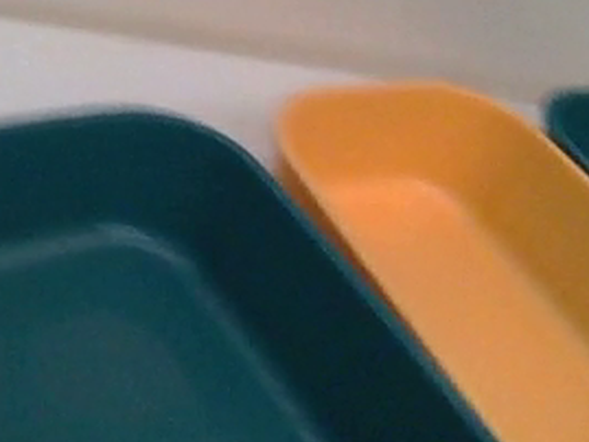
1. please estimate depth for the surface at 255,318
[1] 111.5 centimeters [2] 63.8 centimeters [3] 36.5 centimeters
[3]
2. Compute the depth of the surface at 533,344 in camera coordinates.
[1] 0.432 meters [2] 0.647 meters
[1]
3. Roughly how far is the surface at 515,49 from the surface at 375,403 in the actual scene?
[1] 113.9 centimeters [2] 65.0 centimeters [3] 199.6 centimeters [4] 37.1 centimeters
[4]
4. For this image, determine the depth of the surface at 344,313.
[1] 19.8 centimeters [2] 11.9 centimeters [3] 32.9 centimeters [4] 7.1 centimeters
[3]
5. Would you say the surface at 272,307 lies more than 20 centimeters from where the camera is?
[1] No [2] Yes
[2]
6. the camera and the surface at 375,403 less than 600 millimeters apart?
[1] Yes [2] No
[1]
